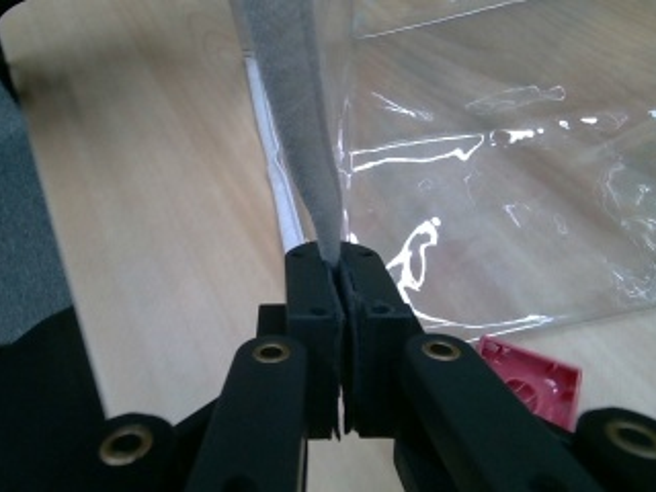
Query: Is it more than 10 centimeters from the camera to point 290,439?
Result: No
